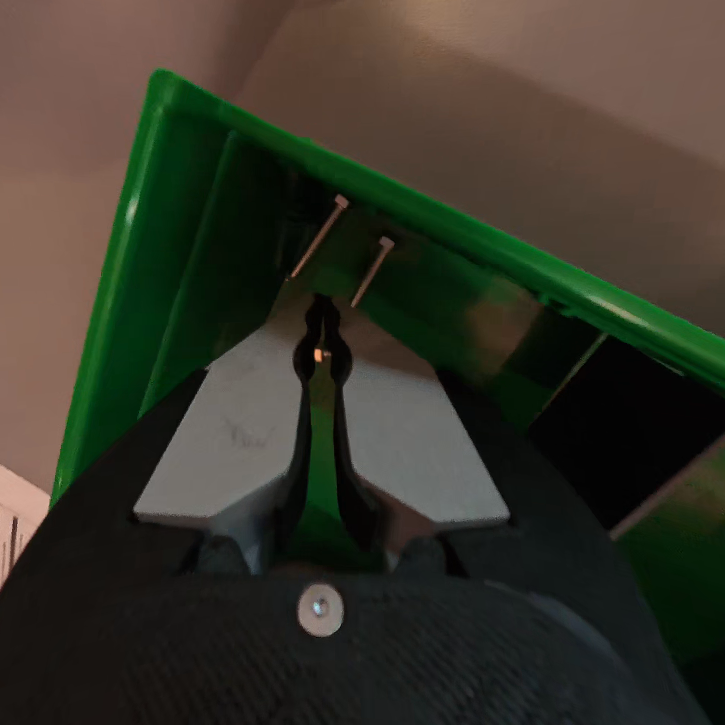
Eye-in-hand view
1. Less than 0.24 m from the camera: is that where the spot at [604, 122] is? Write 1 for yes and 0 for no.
1
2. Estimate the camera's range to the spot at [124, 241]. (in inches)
Approximately 3.4 in.
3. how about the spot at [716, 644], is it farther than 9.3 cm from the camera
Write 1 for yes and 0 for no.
1
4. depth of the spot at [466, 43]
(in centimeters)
Approximately 14.0 cm.
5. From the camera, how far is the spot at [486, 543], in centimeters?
Approximately 6.6 cm.
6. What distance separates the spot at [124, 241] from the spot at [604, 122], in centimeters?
Approximately 16.2 cm.
